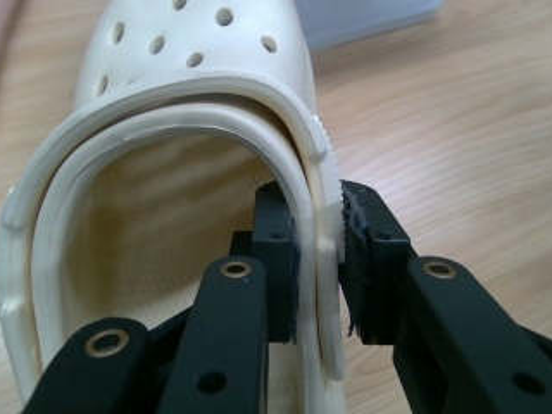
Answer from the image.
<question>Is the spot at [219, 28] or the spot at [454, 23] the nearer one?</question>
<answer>the spot at [219, 28]</answer>
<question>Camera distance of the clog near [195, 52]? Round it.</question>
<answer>0.11 metres</answer>
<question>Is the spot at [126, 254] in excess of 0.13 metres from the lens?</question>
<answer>yes</answer>
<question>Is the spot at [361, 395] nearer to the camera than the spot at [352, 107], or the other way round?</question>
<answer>the spot at [361, 395]</answer>
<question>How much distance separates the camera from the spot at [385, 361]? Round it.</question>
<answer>0.21 metres</answer>
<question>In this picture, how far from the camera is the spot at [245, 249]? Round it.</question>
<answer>0.09 metres</answer>
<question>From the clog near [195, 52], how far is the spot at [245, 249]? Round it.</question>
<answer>0.06 metres</answer>
